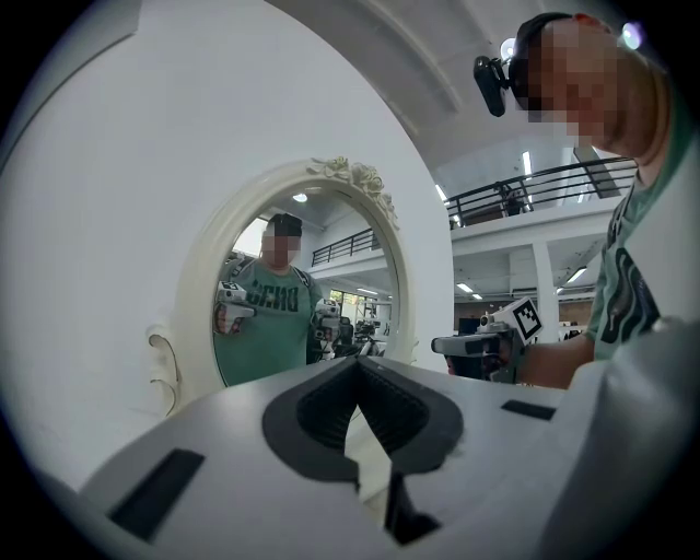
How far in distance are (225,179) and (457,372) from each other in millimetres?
491

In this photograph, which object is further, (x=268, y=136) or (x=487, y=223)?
(x=487, y=223)

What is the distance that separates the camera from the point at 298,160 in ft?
0.891

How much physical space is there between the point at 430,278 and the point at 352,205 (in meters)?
0.449

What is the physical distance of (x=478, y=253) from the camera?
2348mm

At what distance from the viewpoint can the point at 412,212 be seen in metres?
0.597

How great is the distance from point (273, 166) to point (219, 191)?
0.105m

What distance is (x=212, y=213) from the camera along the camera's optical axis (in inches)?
7.16

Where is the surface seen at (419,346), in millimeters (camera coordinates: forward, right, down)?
(523, 235, 235)

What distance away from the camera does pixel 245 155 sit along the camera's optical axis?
218 mm

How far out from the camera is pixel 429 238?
699 millimetres

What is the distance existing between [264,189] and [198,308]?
0.655 ft

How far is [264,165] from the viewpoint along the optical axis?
233 mm

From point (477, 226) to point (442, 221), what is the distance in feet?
6.902

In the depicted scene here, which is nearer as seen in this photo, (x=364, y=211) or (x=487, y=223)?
(x=364, y=211)

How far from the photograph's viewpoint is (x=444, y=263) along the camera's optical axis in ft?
2.791

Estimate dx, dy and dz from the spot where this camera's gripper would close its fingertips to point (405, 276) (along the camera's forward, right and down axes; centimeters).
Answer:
(36.7, 15.3, -6.0)

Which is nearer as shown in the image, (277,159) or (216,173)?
(216,173)

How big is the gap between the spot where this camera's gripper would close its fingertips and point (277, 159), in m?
0.338

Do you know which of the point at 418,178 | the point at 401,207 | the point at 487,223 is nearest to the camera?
the point at 401,207

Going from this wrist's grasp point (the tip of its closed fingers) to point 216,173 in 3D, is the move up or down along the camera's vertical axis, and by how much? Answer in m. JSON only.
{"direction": "up", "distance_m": 0.218}

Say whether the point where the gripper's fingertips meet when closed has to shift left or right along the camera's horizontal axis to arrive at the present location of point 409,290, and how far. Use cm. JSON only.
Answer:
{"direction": "right", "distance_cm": 16.6}

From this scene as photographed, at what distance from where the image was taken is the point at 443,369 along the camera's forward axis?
2.528 ft

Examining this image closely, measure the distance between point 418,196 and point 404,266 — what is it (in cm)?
42.0

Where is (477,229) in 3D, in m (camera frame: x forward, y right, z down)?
(2.299, 2.100, -0.821)

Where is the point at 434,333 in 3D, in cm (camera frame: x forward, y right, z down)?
(65.0, 36.0, 23.7)

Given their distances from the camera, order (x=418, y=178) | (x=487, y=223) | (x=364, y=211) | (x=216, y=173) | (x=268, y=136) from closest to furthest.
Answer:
(x=216, y=173), (x=268, y=136), (x=364, y=211), (x=418, y=178), (x=487, y=223)
